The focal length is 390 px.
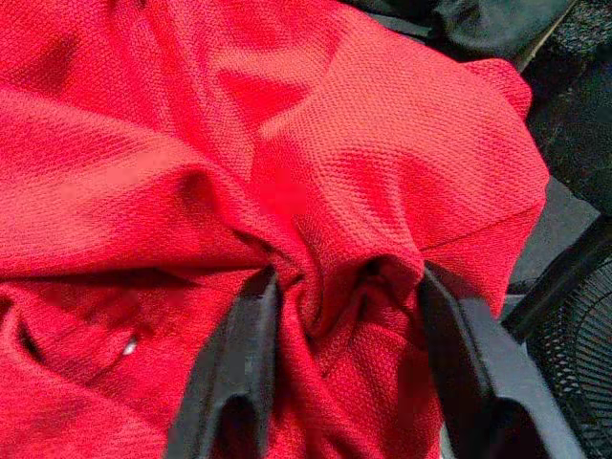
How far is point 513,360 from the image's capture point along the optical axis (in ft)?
0.230

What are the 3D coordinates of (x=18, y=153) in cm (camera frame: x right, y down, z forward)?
(-6.7, -1.7, 9.0)

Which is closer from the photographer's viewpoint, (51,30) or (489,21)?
(51,30)

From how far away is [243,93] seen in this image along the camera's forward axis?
4.53 inches

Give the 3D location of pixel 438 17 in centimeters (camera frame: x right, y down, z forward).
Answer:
(4.6, -7.3, 13.4)

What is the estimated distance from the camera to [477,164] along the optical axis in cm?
9.9

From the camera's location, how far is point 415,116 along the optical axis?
0.095 metres

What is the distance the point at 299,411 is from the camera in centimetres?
9.4

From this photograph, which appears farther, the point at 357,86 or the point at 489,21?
the point at 489,21

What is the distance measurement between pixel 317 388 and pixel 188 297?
4.4cm

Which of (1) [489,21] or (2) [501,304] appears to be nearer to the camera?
(2) [501,304]

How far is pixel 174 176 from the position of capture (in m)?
0.086

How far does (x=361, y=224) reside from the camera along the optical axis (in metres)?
0.087

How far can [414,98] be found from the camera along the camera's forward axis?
0.314 ft

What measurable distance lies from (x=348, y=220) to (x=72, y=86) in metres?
0.084

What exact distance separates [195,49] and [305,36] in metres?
0.032

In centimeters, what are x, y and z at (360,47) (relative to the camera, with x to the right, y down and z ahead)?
(1.5, -4.8, 10.4)

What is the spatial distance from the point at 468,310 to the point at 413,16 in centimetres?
11.1

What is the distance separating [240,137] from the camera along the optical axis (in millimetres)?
113

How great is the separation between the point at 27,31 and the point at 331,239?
0.302 feet

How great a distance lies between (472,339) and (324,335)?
0.038 m
